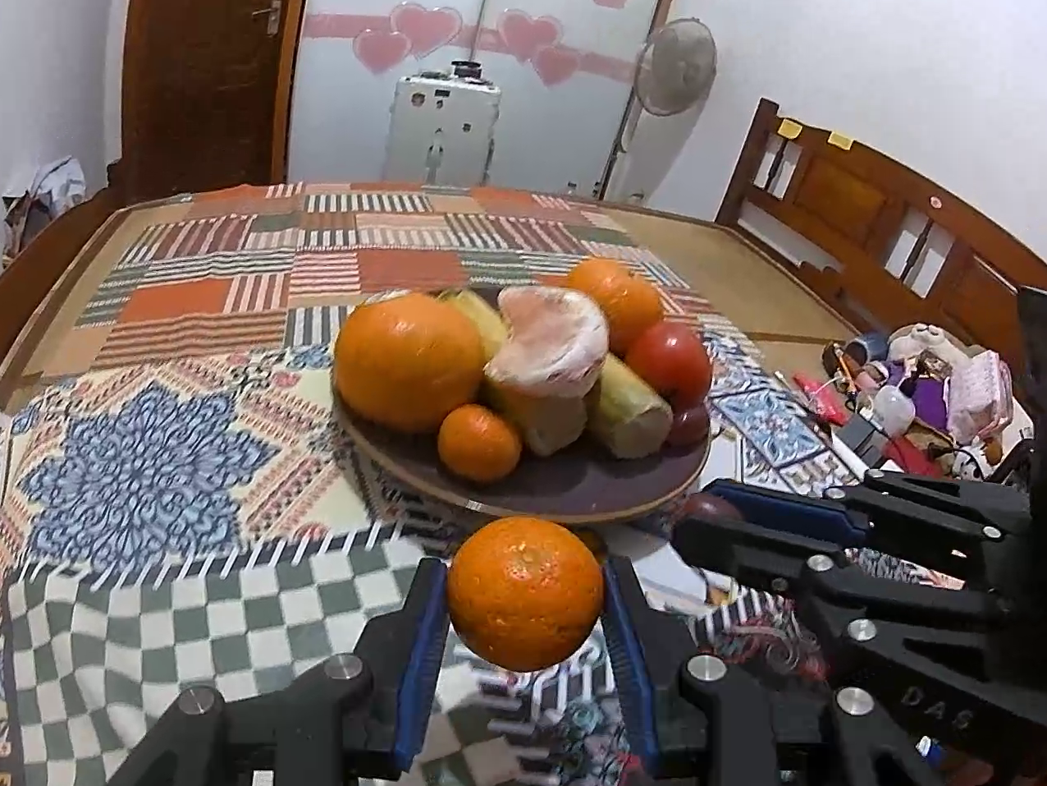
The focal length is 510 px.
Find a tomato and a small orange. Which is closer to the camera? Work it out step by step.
Tomato: pixel (670, 357), depth ≈ 24.2 cm
Small orange: pixel (524, 590), depth ≈ 10.3 cm
Compare the depths: 10.3 < 24.2
Closer to the camera: small orange
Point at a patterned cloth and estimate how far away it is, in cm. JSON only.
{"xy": [178, 517], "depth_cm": 17.7}
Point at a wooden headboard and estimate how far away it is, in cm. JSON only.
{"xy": [916, 254], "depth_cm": 99.1}
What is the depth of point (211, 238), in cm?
76.3
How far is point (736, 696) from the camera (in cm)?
6.9
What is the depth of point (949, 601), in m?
0.091
